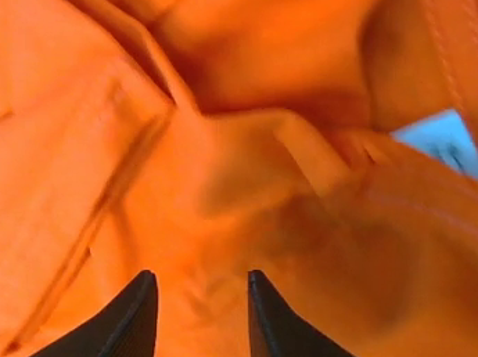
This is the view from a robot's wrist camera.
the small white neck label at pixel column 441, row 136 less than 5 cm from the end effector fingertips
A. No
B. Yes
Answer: A.
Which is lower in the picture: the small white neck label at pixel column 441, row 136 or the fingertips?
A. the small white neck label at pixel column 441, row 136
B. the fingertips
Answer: B.
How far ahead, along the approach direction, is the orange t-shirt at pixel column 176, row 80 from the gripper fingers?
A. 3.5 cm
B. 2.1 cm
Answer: A.
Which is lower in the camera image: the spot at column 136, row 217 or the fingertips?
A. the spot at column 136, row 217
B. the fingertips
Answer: B.
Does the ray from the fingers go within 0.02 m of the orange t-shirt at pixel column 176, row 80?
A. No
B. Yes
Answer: A.
